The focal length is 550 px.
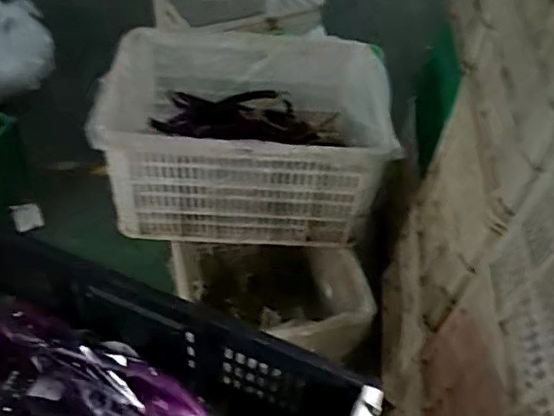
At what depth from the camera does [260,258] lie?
1.55m

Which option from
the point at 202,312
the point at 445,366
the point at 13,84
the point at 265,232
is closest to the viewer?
the point at 202,312

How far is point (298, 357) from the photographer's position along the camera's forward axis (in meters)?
0.59

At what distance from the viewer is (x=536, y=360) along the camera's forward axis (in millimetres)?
636

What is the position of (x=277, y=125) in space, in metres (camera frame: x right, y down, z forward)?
(0.000, -0.212, 1.420)

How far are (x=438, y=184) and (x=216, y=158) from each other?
0.49 meters

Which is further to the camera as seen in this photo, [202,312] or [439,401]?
[439,401]

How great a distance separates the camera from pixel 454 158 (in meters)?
1.15

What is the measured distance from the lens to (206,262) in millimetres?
1862

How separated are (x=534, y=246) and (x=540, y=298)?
7.4 cm

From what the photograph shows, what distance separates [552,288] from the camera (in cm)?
61.7

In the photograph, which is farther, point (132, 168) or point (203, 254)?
point (203, 254)

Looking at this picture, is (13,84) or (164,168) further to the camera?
(13,84)

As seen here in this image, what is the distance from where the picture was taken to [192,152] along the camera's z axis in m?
1.15

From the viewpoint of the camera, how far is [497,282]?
0.79 metres

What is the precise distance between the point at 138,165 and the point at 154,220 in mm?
173

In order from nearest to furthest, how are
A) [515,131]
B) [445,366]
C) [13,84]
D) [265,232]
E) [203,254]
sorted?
[515,131], [445,366], [265,232], [203,254], [13,84]

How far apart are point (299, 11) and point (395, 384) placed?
5.597 feet

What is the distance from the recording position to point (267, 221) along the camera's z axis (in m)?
1.31

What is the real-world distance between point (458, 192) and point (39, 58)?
1571mm

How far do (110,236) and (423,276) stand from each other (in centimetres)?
106.0

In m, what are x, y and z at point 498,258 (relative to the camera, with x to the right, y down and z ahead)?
(0.324, 0.074, 0.811)

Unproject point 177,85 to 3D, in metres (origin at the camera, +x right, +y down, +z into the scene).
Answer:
(-0.262, -0.322, 1.446)
